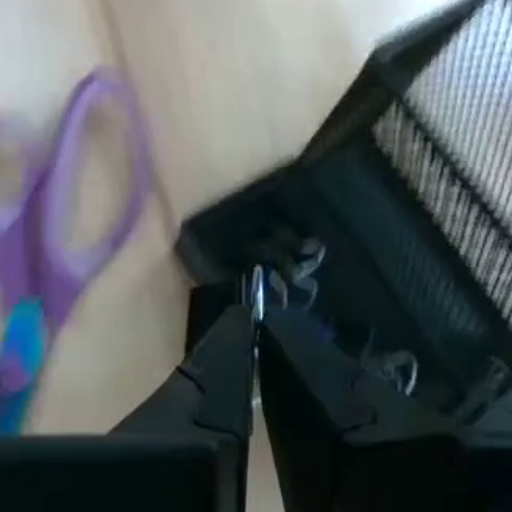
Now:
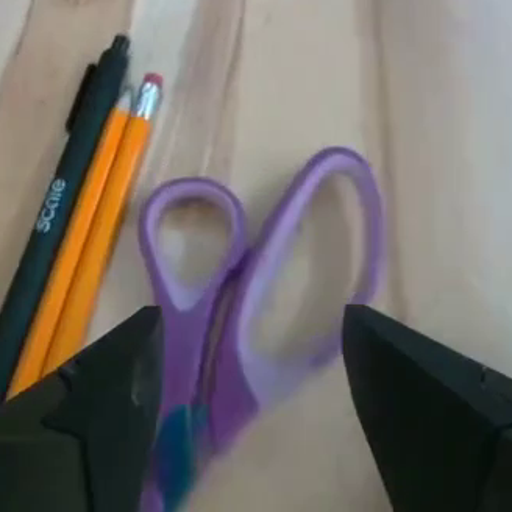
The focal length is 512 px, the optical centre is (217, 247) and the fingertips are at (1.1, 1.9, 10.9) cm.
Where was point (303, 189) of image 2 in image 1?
[77, 112]
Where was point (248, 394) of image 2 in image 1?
[71, 276]
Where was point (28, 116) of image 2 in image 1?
out of view
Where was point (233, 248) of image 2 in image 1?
[30, 172]
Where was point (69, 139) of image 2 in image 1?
out of view
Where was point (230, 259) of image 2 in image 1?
[30, 181]
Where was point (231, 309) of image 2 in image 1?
[42, 217]
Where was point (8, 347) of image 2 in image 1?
out of view
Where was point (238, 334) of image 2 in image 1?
[53, 235]
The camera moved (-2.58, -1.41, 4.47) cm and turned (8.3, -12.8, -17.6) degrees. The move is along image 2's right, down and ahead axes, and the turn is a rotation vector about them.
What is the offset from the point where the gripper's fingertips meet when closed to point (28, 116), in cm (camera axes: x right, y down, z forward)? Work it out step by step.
In image 1: out of view, so can't triangulate
Depth by eye ≈ 17.3 cm
Right of the camera = (x - centre x) * depth / focal length = (28 - 217) * 17.3 / 512 = -6.4 cm
Down from the camera = (y - centre y) * depth / focal length = (116 - 247) * 17.3 / 512 = -4.4 cm
Offset = (right, down, depth) - fingertips = (-6.4, -4.4, 17.3) - (1.1, 1.9, 10.9) = (-7.5, -6.3, 6.4) cm
Between the fingers? no
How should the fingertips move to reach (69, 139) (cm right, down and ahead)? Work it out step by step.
In image 1: out of view, so can't triangulate
Depth by eye ≈ 16.4 cm
Right of the camera = (x - centre x) * depth / focal length = (69 - 217) * 16.4 / 512 = -4.7 cm
Down from the camera = (y - centre y) * depth / focal length = (139 - 247) * 16.4 / 512 = -3.5 cm
Offset = (right, down, depth) - fingertips = (-4.7, -3.5, 16.4) - (1.1, 1.9, 10.9) = (-5.8, -5.4, 5.5) cm
Between the fingers? no
